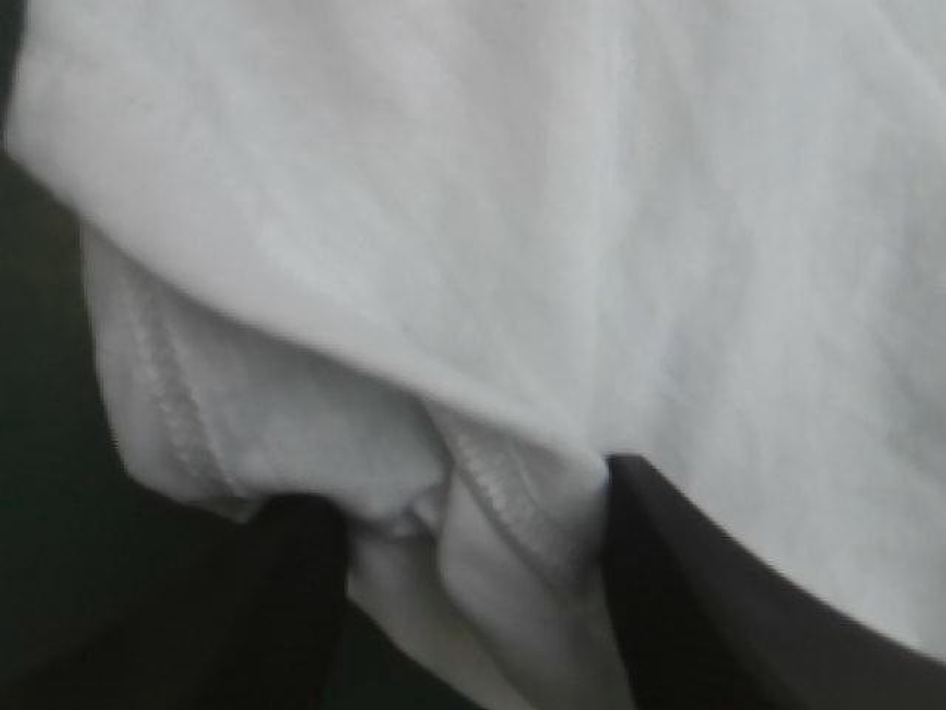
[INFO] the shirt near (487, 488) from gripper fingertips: 1.4 centimetres
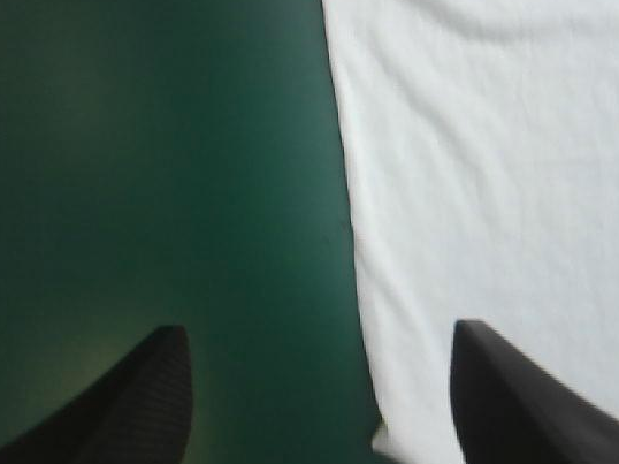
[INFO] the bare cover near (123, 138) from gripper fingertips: 26.7 centimetres
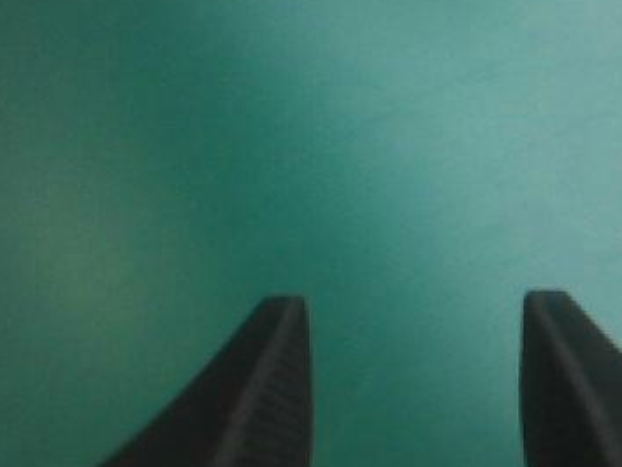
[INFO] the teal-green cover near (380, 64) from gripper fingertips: 28.9 centimetres
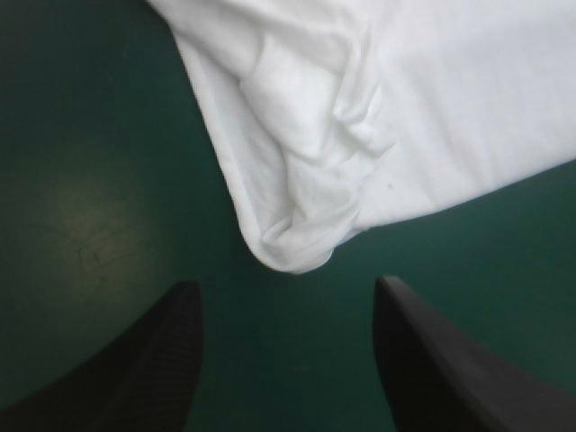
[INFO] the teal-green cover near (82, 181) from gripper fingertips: 14.3 centimetres
